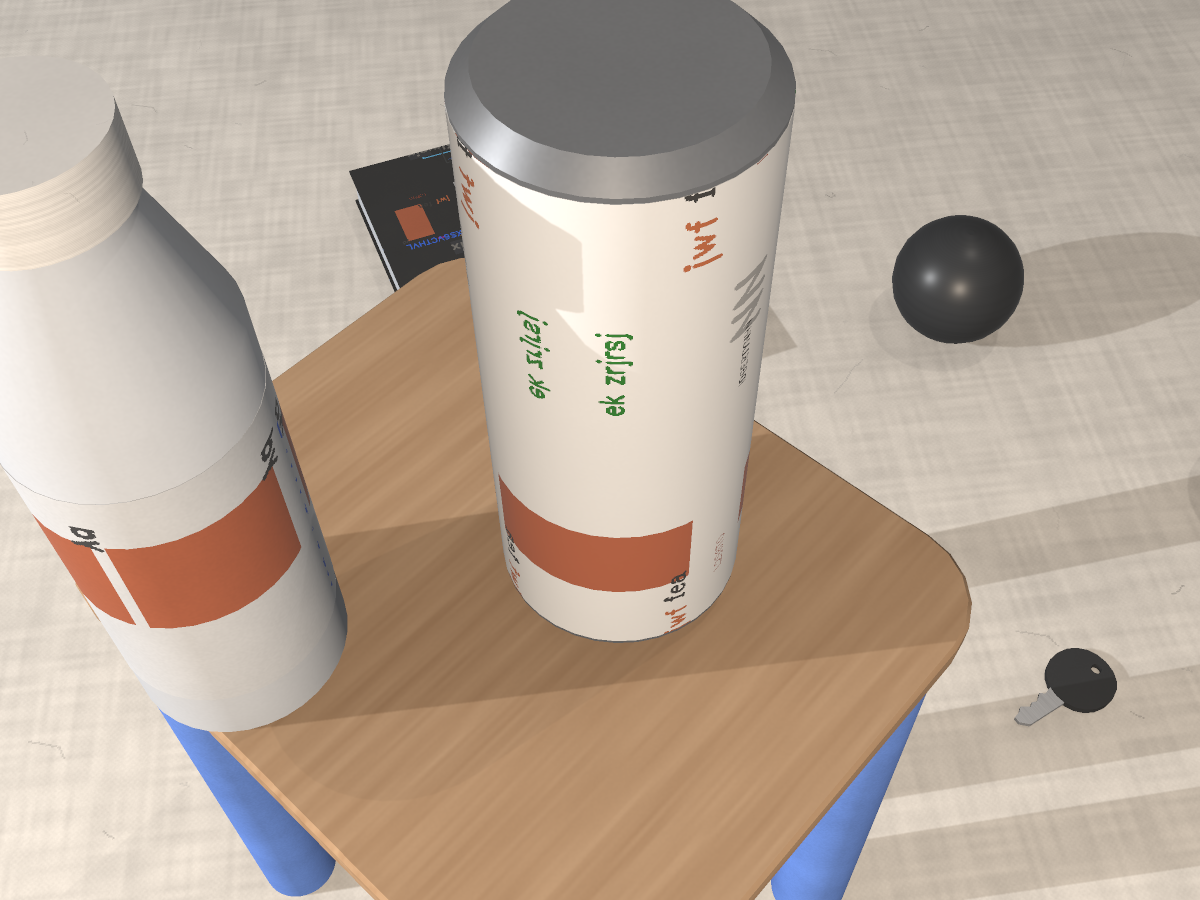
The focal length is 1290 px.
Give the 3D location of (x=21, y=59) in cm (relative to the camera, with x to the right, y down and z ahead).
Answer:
(-8.2, -5.5, 18.3)

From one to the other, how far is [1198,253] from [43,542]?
55.6 centimetres

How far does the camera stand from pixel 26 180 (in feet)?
0.55

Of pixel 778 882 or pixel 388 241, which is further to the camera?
pixel 388 241

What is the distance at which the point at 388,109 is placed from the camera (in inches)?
28.18

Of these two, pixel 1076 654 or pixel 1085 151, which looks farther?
pixel 1085 151

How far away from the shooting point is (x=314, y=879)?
0.45 metres

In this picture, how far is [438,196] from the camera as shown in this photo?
642 millimetres

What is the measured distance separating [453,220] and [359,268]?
53mm

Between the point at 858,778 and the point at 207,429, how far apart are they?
0.708 feet

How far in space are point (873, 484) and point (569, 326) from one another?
0.38 m

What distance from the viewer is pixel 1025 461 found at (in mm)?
563

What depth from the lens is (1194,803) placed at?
1.538 ft

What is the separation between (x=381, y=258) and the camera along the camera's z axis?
2.110 ft

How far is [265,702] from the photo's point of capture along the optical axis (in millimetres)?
266

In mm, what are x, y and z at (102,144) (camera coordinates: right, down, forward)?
(-66, -41, 172)

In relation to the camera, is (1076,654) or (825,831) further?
(1076,654)

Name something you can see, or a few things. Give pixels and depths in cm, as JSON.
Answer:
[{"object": "can", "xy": [620, 291], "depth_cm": 19.3}, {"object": "key", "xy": [1072, 686], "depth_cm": 49.5}]
